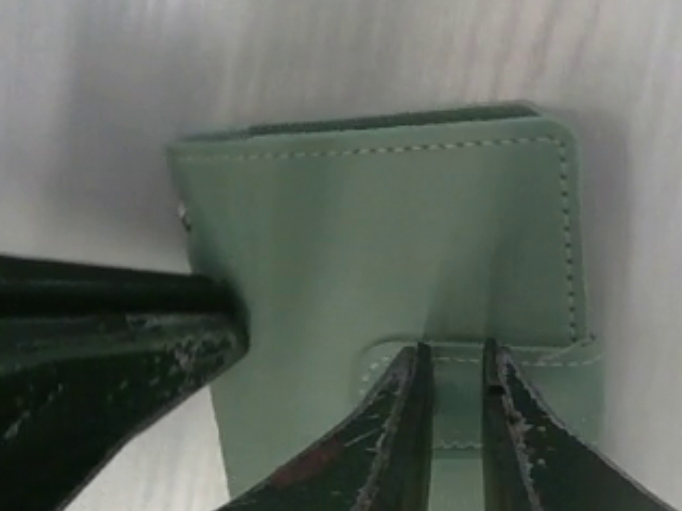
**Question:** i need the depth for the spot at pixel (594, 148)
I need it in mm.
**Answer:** Somewhere near 146 mm.

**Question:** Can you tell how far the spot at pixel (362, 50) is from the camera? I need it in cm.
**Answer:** It's roughly 15.8 cm from the lens.

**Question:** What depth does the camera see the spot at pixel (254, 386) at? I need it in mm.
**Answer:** I'd say 176 mm.

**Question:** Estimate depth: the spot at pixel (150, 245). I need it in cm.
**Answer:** 18.7 cm.

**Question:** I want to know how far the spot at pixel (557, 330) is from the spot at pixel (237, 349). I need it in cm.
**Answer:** Close to 6.2 cm.

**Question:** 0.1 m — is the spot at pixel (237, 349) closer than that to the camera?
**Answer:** no

